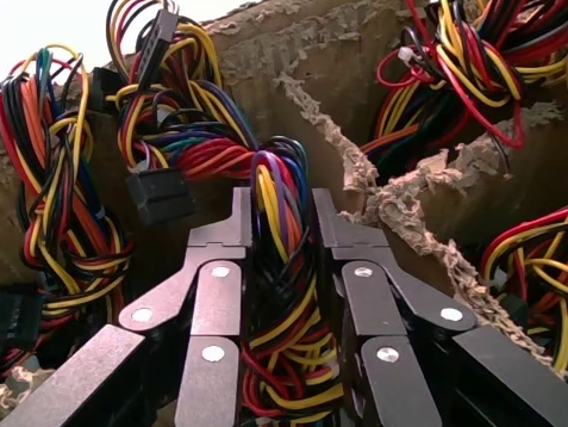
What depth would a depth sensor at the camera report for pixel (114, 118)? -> 196 mm
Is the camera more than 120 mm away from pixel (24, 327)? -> yes
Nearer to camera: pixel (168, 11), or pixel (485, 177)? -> pixel (168, 11)
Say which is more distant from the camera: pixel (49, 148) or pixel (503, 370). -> pixel (49, 148)
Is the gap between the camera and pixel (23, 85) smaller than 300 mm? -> yes
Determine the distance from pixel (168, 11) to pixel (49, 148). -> 59 mm
